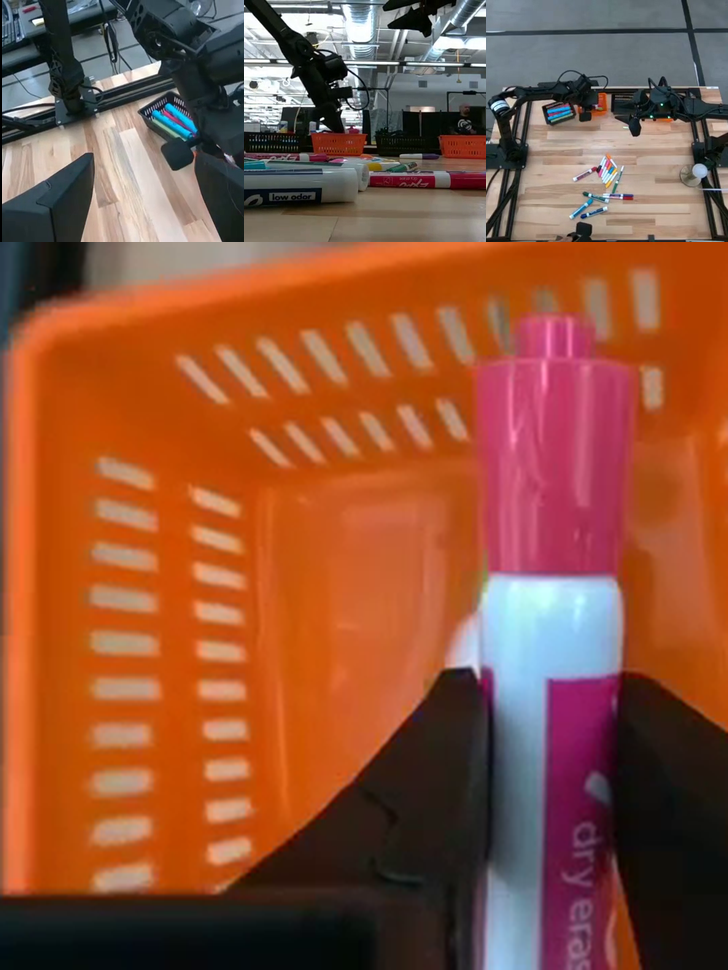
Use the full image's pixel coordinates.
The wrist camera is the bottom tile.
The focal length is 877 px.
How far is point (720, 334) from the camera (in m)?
0.130
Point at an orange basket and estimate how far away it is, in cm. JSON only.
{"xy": [144, 615], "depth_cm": 14.0}
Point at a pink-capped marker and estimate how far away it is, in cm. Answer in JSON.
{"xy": [546, 588], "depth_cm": 9.2}
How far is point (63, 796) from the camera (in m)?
0.121
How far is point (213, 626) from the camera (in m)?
0.156
